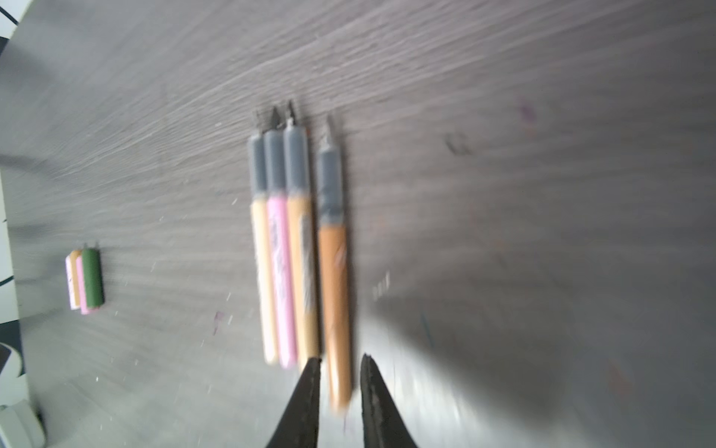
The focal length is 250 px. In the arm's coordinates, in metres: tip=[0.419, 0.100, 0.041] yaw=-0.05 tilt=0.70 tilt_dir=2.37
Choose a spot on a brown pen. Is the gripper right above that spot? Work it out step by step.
Brown pen: pixel (335, 290)
Going straight down, the gripper lands at: (369, 342)
Gap right in the picture ≈ -0.012 m
Gap up in the picture ≈ 0.022 m
Picture right, in the arm's axes = (cos(yaw), sin(yaw)) = (cos(-0.05), sin(-0.05)) = (0.999, -0.050)
Picture up, in the arm's axes = (-sin(yaw), cos(yaw)) = (0.050, 0.999)
Move = gap right × picture right + gap up × picture up = -0.012 × (0.999, -0.050) + 0.022 × (0.050, 0.999) = (-0.011, 0.023) m
Target = tip + move = (0.419, 0.100) + (-0.011, 0.023) = (0.408, 0.123) m
Length of the move = √((-0.011)² + 0.023²) = 0.025 m
Lined up (within 0.02 m)? 0.025 ≥ 0.02, so no
